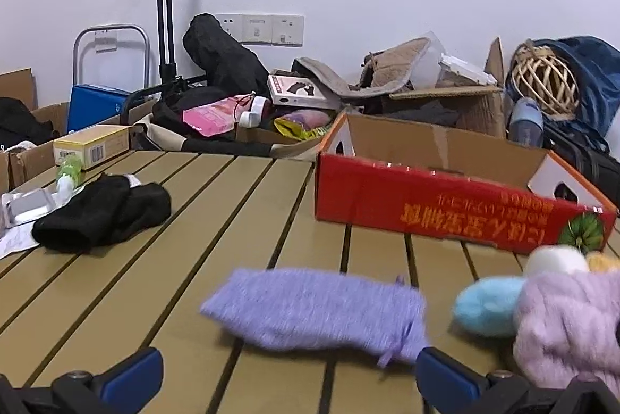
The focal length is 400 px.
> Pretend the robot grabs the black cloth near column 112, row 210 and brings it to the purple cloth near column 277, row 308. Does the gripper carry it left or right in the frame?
Right
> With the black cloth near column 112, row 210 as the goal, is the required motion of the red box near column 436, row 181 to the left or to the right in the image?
Left
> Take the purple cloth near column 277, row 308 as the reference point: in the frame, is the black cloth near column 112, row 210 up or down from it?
Up
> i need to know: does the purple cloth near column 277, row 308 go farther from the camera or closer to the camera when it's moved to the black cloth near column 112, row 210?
Farther
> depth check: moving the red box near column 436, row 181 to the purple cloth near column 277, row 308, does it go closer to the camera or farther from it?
Closer
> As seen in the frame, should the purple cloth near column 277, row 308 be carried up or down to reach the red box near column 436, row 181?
Up
